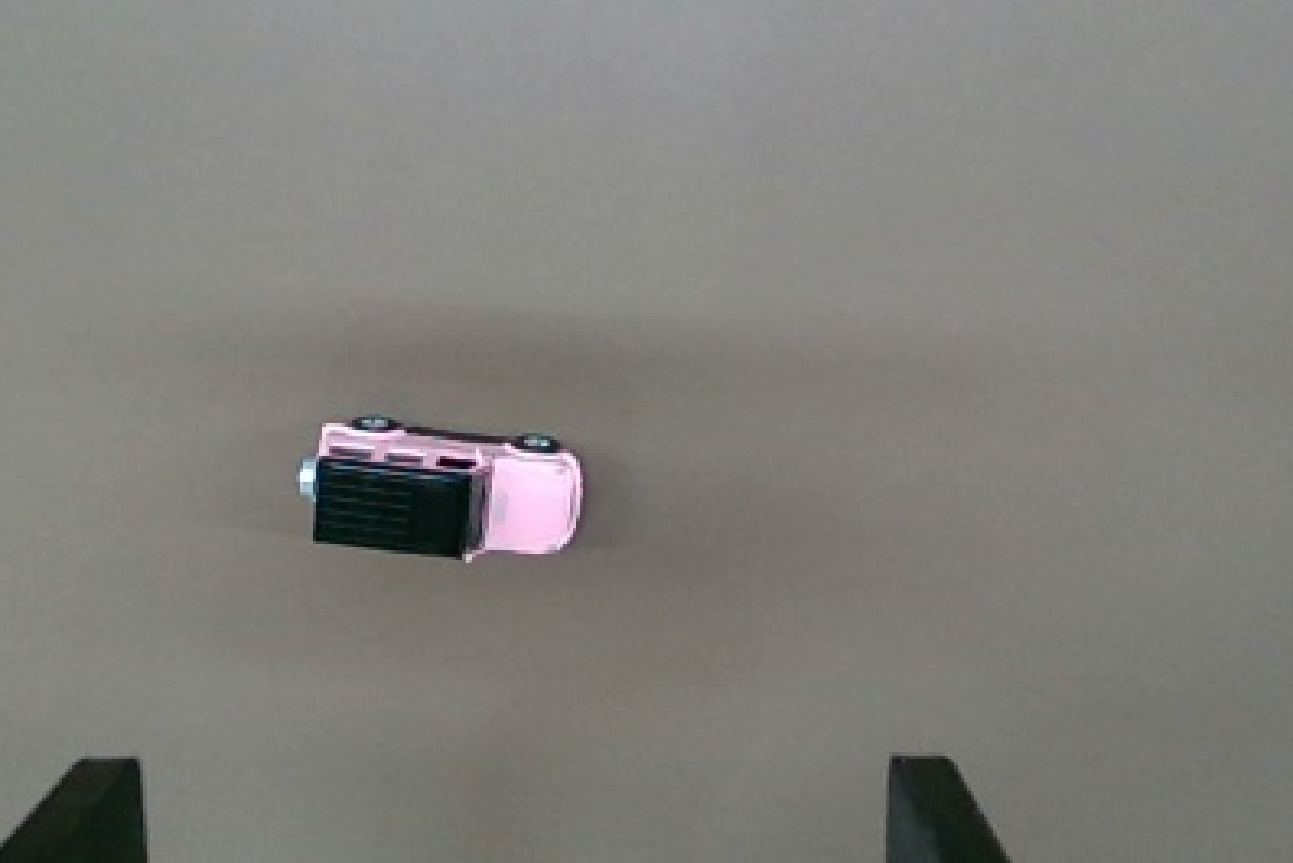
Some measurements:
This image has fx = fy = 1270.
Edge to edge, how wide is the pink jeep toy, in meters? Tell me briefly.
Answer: To grasp the pink jeep toy, the gripper must open about 0.057 meters.
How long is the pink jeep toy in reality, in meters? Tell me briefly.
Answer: Lengthwise, the pink jeep toy comes in at around 0.130 meters.
